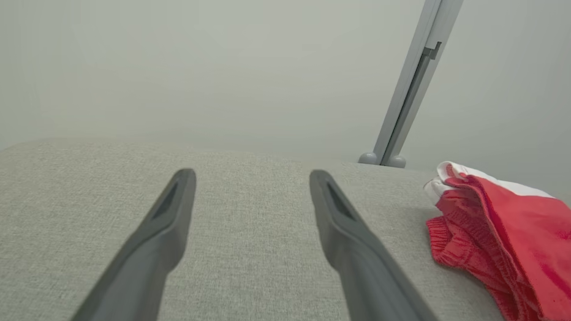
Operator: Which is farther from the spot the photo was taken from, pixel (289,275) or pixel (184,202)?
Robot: pixel (289,275)
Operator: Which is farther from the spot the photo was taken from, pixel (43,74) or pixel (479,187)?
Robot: pixel (43,74)
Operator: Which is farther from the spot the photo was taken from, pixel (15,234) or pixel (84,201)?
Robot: pixel (84,201)
